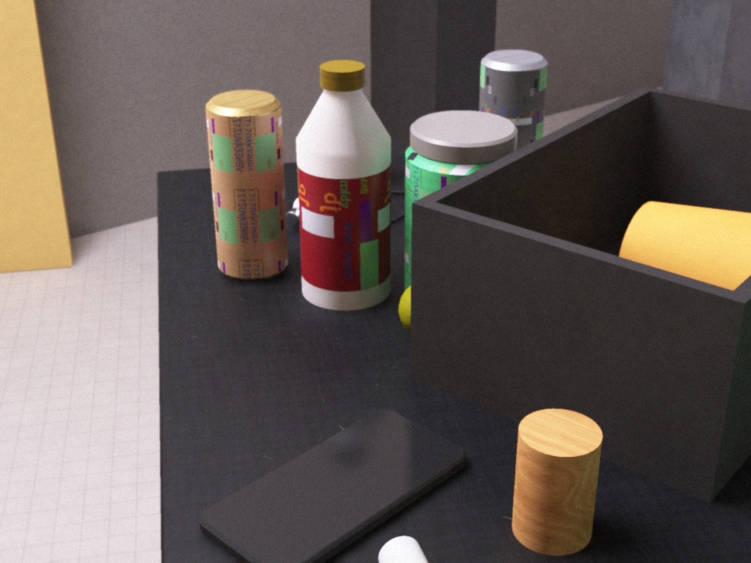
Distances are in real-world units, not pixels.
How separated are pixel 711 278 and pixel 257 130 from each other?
319mm

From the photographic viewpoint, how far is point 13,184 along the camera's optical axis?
8.796 ft

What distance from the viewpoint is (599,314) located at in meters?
0.567

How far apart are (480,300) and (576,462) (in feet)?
0.455

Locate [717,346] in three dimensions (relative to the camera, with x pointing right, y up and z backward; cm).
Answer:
(17.0, -3.2, -52.9)

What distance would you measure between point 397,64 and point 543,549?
1869 millimetres

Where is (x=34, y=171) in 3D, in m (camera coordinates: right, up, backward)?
(-0.855, 0.275, -2.677)

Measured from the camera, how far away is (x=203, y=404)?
2.137ft

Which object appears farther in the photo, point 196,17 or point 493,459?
point 196,17

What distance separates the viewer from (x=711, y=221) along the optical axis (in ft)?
2.239

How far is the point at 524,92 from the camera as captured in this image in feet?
2.761

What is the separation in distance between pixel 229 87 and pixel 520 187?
249.9 cm

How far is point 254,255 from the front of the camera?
78.4cm

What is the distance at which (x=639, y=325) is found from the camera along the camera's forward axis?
554 mm

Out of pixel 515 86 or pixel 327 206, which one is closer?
pixel 327 206

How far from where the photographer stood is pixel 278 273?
0.801m

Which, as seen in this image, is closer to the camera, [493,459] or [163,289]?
[493,459]
